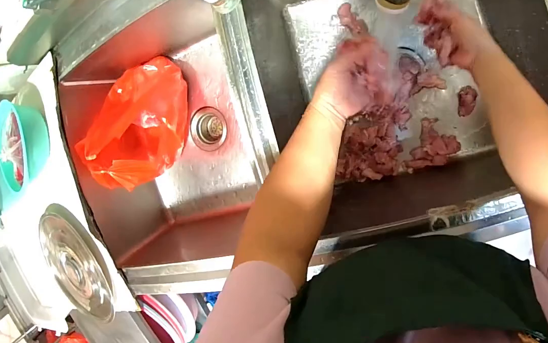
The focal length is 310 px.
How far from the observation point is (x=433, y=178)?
2.066 feet

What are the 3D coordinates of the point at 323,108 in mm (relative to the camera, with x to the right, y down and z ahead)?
(65, -84, 407)

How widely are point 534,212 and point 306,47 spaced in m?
0.569

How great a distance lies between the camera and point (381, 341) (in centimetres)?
20.8

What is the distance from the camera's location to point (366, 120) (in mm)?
657

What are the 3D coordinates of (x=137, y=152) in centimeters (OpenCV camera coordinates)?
(-39.0, -5.0, 82.0)

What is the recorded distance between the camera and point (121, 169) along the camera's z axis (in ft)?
1.770

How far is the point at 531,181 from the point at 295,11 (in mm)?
598

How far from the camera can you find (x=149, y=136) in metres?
0.842

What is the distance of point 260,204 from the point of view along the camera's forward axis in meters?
0.355

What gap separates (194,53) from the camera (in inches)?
29.76

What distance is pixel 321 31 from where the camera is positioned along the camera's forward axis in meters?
0.649

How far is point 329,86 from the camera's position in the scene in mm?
396

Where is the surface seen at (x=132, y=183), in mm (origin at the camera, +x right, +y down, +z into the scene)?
(-279, 23, 564)
